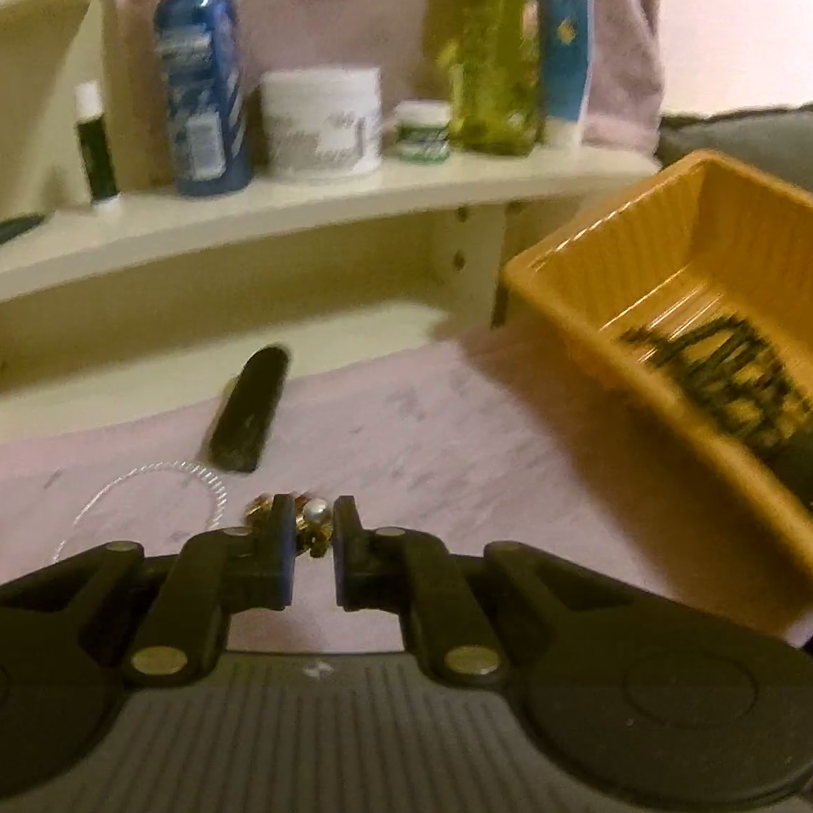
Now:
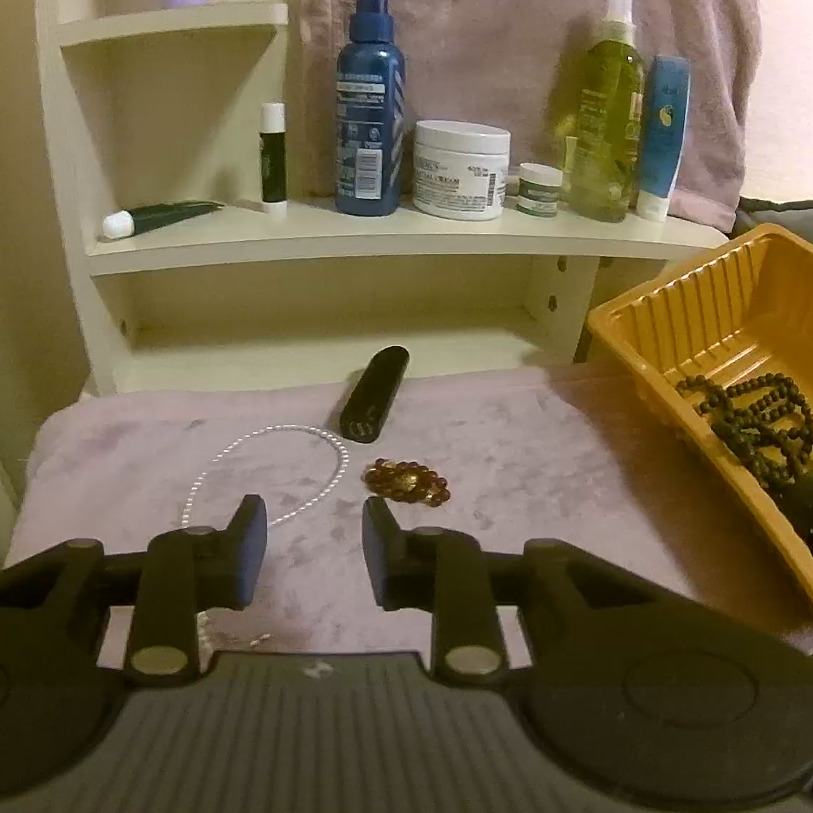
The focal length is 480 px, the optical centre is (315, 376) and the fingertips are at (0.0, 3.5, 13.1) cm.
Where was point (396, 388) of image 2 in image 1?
[278, 398]
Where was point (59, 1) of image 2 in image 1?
out of view
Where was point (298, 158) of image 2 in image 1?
[133, 142]
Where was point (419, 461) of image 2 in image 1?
[310, 490]
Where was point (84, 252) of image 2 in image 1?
out of view
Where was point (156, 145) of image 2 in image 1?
out of view
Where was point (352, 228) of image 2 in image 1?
[200, 214]
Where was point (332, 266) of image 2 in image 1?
[184, 263]
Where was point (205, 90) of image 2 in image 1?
[19, 85]
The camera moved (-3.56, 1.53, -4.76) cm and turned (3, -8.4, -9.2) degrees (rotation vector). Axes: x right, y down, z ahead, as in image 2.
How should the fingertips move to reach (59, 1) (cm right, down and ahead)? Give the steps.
Match in image 1: out of view, so can't triangulate
Estimated depth ≈ 15.0 cm
Right of the camera ≈ -12.2 cm
Down from the camera ≈ -17.8 cm
Offset = (right, down, depth) − fingertips = (-12.2, -17.8, 15.0) − (0.0, 3.5, 13.1) = (-12.2, -21.3, 1.9) cm
Is that point where the fingertips would close? no
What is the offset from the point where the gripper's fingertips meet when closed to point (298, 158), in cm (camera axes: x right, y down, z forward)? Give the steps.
Match in image 1: (133, 142)
Lens distortion: too large to triangulate
Estimated depth ≈ 29.1 cm
Right of the camera ≈ -1.1 cm
Down from the camera ≈ -14.2 cm
Offset = (right, down, depth) − fingertips = (-1.1, -14.2, 29.1) − (0.0, 3.5, 13.1) = (-1.1, -17.7, 16.0) cm
Is that point where the fingertips would close? no
